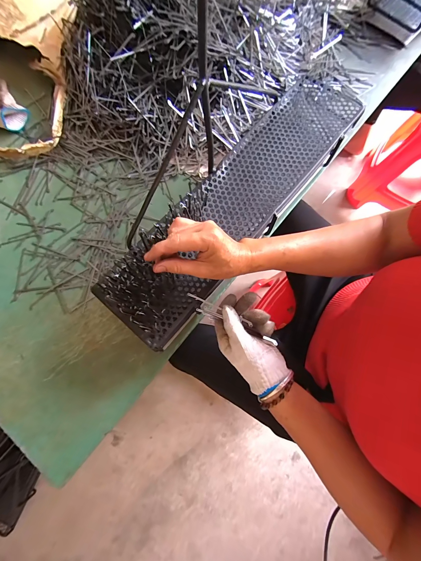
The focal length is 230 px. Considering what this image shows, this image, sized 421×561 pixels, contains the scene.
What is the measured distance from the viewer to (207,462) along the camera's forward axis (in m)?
0.91

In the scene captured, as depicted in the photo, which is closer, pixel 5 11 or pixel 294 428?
pixel 294 428

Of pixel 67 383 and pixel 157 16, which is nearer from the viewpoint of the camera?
pixel 67 383

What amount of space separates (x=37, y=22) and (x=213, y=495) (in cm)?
161.4

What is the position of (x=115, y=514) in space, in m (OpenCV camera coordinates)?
(-0.349, 0.859, 0.853)

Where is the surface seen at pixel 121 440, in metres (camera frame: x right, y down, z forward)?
(-0.360, 0.645, 0.937)

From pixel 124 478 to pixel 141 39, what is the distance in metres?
1.37

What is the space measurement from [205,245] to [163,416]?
3.093 feet

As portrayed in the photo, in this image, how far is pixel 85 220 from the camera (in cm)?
49.6

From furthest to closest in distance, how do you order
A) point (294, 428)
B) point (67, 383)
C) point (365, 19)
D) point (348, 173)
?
point (348, 173)
point (365, 19)
point (67, 383)
point (294, 428)

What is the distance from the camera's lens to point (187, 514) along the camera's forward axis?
87.2cm

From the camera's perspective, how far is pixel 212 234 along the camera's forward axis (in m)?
0.26

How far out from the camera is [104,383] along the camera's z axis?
416 millimetres

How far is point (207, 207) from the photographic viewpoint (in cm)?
41.2

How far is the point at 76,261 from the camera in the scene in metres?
0.47

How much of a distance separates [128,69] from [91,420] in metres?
0.72

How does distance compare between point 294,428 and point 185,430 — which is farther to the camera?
point 185,430

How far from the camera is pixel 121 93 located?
0.52 meters

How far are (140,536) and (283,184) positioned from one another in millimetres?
1256

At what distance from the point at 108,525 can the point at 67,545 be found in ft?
0.62

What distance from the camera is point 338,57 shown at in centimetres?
61.4

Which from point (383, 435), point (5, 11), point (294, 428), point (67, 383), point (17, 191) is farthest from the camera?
point (5, 11)

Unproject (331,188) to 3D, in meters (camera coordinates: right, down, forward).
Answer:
(0.637, -0.484, 1.226)
